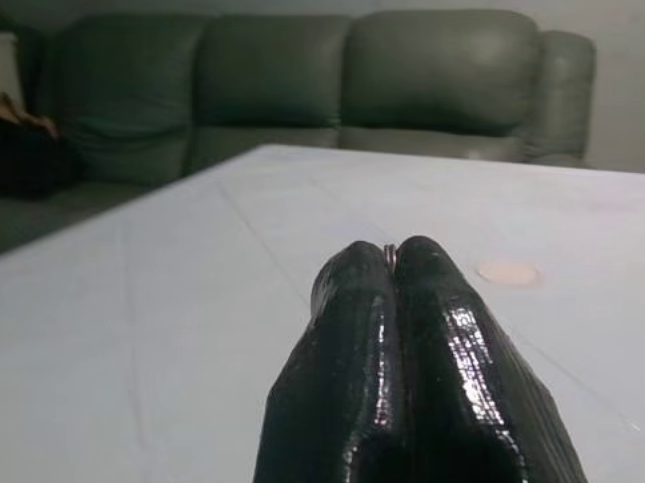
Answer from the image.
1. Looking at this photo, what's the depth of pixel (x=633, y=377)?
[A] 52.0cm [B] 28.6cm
[B]
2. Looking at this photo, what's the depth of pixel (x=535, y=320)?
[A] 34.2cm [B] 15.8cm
[A]
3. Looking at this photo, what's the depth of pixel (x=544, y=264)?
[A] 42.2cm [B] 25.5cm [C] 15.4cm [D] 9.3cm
[A]
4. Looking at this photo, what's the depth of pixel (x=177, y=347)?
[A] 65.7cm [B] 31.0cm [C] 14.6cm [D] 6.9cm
[B]
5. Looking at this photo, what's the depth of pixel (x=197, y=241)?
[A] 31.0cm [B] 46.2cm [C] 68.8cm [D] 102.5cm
[B]
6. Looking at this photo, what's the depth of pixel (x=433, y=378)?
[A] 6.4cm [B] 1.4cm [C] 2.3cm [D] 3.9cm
[A]
